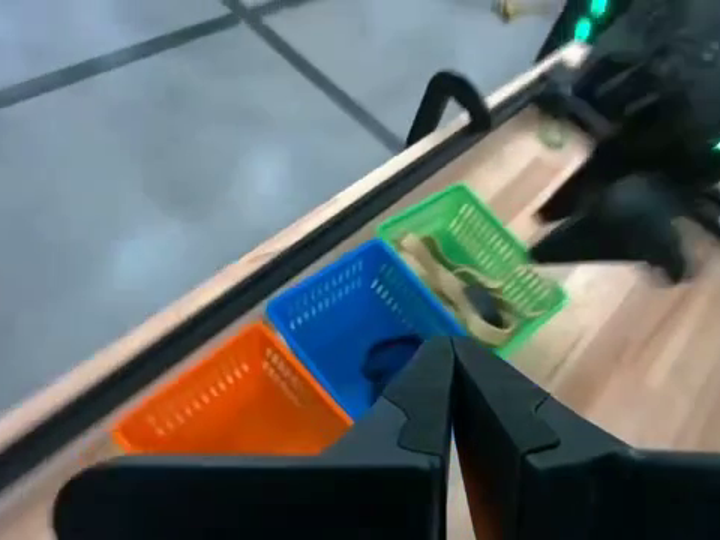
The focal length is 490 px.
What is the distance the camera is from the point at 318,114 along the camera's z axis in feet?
5.882

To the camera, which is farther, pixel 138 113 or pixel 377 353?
pixel 138 113

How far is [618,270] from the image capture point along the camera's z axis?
1.702 ft

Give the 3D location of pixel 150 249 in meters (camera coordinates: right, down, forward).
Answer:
(-0.567, -0.055, 1.388)

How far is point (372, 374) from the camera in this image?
1.321 ft

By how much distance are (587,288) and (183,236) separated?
3.914 ft

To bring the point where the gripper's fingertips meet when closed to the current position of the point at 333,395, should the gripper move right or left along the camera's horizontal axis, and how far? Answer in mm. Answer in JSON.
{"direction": "left", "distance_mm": 39}

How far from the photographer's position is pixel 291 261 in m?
0.435

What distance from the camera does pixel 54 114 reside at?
156.5cm

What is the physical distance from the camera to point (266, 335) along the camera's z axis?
0.353m

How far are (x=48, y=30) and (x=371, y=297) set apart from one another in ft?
6.138

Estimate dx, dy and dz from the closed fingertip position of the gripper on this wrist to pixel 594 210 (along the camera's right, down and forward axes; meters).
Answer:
(0.117, -0.055, 0.166)

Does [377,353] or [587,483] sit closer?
[587,483]

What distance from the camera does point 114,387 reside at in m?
0.362

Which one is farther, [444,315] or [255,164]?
[255,164]

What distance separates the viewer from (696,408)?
1.464ft

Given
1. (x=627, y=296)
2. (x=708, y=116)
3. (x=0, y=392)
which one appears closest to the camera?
(x=708, y=116)

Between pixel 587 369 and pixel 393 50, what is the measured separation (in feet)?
6.429

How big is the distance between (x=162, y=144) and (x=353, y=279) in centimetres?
136.9

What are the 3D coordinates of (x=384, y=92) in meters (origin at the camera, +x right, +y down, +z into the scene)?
(0.103, -0.709, 1.941)

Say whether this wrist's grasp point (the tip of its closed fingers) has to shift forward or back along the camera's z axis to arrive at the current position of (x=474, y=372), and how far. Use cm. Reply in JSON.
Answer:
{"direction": "back", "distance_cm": 2.5}

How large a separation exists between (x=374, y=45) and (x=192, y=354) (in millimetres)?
1996

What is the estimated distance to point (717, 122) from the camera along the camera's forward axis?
0.238 m

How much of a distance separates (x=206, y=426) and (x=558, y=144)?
1.720ft

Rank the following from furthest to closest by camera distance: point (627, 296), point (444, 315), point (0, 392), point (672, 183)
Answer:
point (0, 392)
point (627, 296)
point (444, 315)
point (672, 183)

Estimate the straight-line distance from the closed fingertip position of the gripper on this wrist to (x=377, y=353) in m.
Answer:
0.309

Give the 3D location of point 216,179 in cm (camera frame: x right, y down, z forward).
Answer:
(-43.7, -28.0, 155.2)
